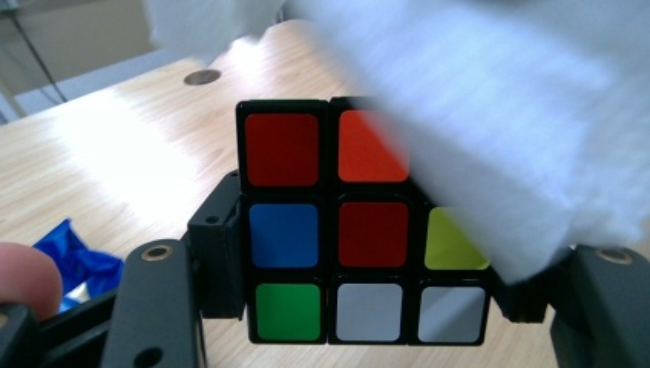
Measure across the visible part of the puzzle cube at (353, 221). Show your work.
Actual span ≈ 4.8 cm
Endpoints: (242, 221), (453, 221)
Span in the image = 453 - 242 = 211 px
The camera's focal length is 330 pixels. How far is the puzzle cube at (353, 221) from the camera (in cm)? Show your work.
Distance from the camera = focal length · actual span / span in the image = 330 · 4.8 / 211 = 7.5 cm
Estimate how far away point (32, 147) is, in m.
0.338
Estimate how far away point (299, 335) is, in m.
0.083
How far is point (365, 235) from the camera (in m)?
0.077
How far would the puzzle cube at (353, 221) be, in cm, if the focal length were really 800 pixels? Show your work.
Distance from the camera = focal length · actual span / span in the image = 800 · 4.8 / 211 = 18.2 cm
